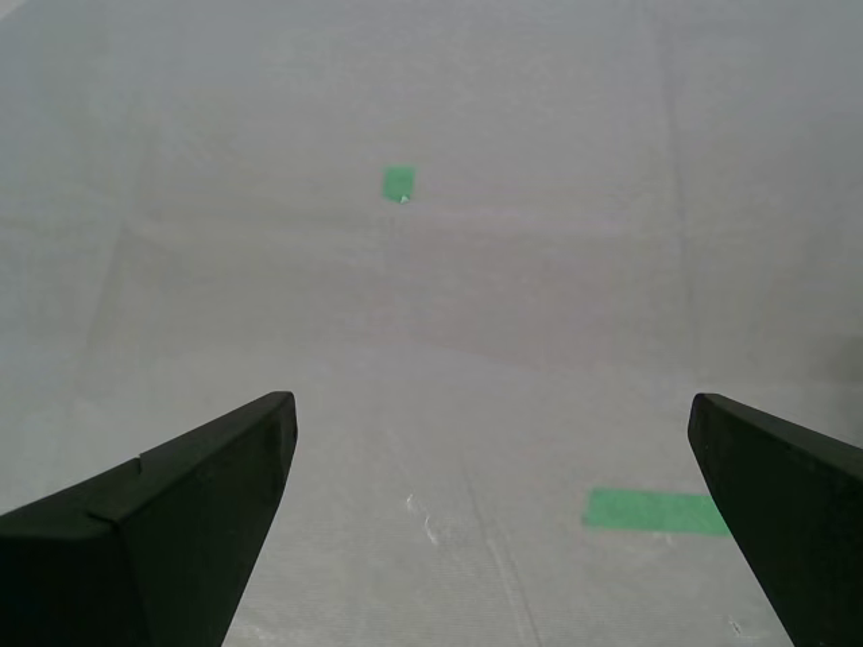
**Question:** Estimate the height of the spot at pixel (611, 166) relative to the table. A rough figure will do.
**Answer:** It's 0 in up.

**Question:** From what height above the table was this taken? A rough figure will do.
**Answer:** The camera is at 11 in.

